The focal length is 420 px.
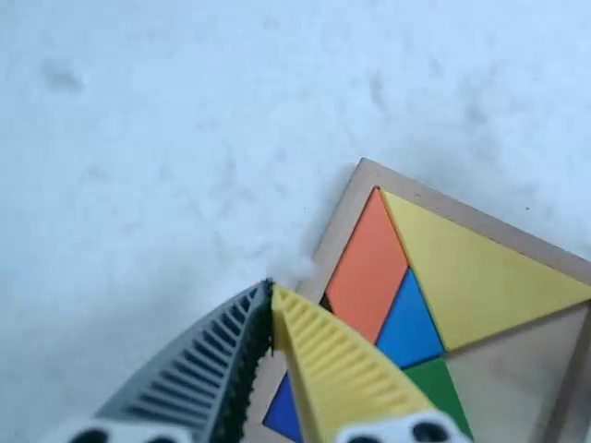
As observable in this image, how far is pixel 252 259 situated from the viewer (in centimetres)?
17.3

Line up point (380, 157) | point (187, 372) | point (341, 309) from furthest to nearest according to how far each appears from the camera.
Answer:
point (380, 157) → point (341, 309) → point (187, 372)

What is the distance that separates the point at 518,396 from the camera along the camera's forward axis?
161 mm

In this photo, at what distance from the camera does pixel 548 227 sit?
180 millimetres

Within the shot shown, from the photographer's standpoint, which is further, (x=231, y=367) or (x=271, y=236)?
(x=271, y=236)

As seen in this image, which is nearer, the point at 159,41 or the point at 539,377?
the point at 539,377

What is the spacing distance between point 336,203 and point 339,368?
0.317 feet

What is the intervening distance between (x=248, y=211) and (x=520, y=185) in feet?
0.39

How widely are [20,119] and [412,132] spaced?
0.571 feet

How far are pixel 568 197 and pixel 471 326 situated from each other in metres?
0.08

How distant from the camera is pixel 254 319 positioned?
11.0 cm

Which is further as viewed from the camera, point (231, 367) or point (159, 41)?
point (159, 41)

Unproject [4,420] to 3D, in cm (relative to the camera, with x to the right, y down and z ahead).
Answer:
(-10.9, 7.4, 15.5)

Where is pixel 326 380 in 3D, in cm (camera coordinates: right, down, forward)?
(0.7, 3.4, 8.9)

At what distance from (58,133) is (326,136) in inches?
4.63

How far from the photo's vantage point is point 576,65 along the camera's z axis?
20.0 centimetres

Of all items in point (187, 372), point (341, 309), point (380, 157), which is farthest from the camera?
point (380, 157)

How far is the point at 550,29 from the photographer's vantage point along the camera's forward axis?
0.20 meters

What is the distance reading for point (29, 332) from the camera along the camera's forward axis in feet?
0.54

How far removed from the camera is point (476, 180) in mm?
184

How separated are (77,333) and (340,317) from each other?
0.10 m

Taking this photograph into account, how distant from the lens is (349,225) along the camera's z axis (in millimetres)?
169

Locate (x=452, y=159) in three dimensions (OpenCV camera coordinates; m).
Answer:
(0.070, -0.028, 0.186)
